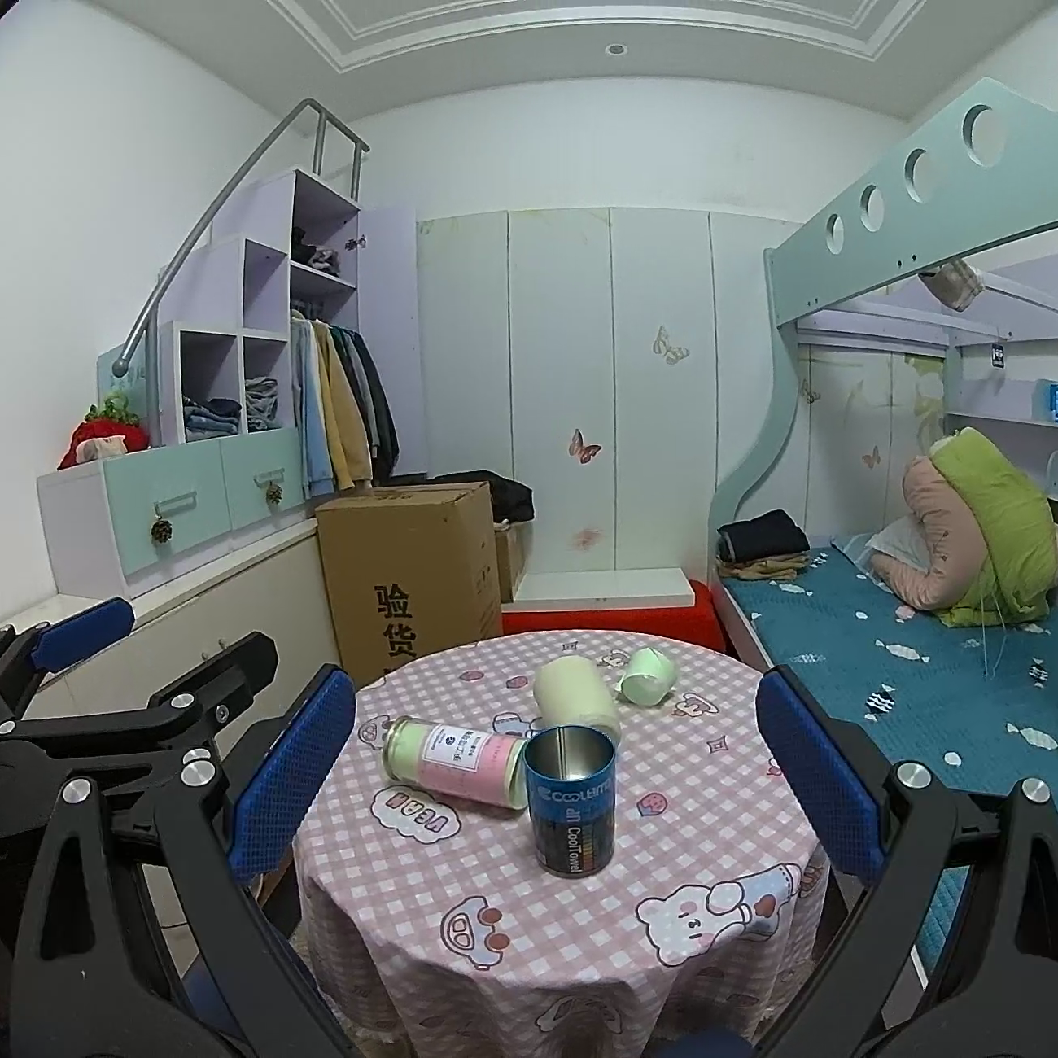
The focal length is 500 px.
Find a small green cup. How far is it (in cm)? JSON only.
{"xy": [647, 674], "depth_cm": 54.7}
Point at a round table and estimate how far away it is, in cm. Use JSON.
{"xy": [553, 920], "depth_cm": 28.1}
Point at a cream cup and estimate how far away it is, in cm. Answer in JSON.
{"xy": [575, 697], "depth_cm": 47.4}
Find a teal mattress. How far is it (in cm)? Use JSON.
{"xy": [959, 692], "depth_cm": 83.1}
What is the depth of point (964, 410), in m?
1.553
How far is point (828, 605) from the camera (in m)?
1.410
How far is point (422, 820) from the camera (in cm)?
39.0
